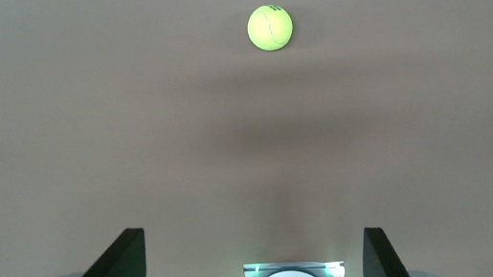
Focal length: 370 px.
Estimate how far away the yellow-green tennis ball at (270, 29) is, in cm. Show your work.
Real size: about 6.4 cm
Edges: (270, 5), (270, 50)
Size in the image = 50 - 5 = 45 px
Distance = focal length * real size / size in the image = 370 * 6.4 / 45 = 52.6 cm
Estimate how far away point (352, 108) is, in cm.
61.0
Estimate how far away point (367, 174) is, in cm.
64.5
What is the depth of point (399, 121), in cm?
61.3
